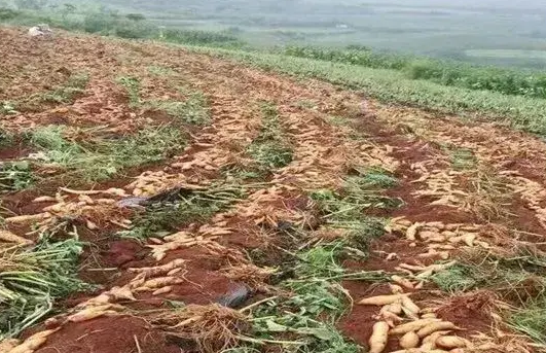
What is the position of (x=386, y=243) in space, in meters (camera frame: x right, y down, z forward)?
(0.80, 0.47, 4.82)

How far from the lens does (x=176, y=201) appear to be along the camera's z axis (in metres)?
5.46

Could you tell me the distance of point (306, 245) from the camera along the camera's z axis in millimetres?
4686

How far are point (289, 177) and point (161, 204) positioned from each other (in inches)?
52.9

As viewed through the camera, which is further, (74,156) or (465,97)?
(465,97)

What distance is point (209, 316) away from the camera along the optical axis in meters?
3.39

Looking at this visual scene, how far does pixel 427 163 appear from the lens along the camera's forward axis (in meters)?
7.08

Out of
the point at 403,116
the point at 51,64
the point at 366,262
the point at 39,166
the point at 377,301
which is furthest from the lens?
the point at 51,64

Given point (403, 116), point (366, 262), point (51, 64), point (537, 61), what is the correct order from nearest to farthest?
point (366, 262), point (403, 116), point (51, 64), point (537, 61)

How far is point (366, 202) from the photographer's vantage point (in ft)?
18.8

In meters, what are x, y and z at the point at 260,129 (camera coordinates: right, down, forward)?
(-0.15, -0.59, 8.58)

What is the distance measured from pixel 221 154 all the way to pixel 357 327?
374 cm

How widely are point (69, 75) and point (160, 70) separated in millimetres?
2626

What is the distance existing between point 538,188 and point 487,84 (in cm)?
1232

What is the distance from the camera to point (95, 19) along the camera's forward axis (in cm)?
3519

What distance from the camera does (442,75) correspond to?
19321 mm

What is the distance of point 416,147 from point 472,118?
3.99m

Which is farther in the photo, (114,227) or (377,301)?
(114,227)

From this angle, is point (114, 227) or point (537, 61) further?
point (537, 61)

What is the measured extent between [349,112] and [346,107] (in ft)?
1.52

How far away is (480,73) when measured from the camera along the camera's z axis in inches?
770

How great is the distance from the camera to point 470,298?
367 cm

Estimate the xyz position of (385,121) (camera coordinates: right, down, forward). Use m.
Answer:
(1.62, -0.79, 9.86)
